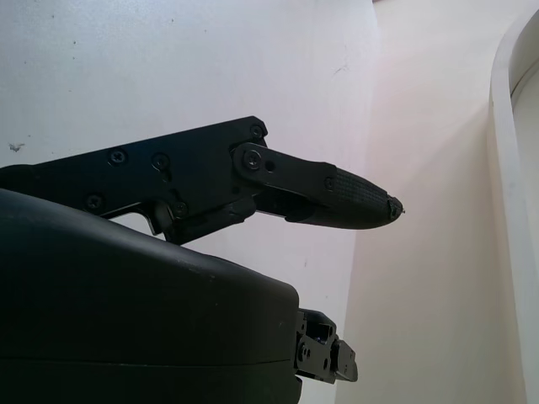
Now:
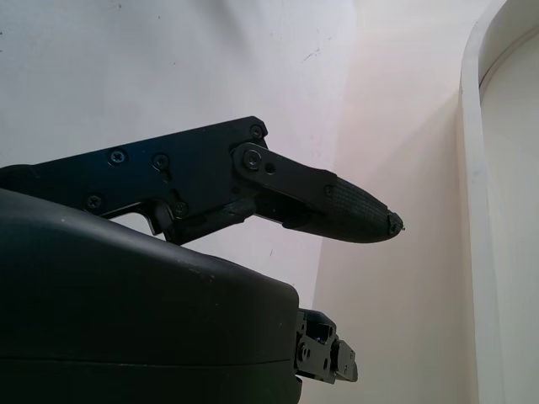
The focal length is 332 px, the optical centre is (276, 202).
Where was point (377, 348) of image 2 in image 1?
[410, 364]
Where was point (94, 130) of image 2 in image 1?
[145, 136]
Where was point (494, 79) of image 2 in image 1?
[526, 91]
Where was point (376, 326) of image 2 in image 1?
[408, 341]
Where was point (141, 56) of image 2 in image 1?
[187, 70]
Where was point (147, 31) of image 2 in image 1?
[193, 47]
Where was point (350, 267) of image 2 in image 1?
[380, 280]
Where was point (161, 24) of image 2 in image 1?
[204, 41]
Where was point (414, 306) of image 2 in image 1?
[448, 321]
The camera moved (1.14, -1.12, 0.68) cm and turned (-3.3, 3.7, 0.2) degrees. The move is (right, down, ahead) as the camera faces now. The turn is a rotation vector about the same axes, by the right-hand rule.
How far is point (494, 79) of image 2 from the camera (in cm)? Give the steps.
Match in image 1: (526, 91)
Lens distortion: small
With the camera's turn undone = (526, 91) rotated by (3.3, -3.7, -0.2) degrees = (498, 74)
Shift in y = 74 - 79 = -5 px, too small to triangulate
Estimated depth ≈ 55.0 cm
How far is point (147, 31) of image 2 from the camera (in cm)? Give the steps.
Match in image 1: (193, 47)
Lens distortion: small
With the camera's turn undone = (193, 47) rotated by (3.3, -3.7, -0.2) degrees = (166, 20)
Shift in x = 166 - 147 = 19 px
Pixels from centre = 166 - 276 = -110 px
Depth = (focal length * move right - pixels from centre * move ahead) / shift = (332 * 1.14 - (-110) * 0.68) / 19 = (378.48 - (-74.8)) / 19 = 453.28 / 19 = 23.9 cm
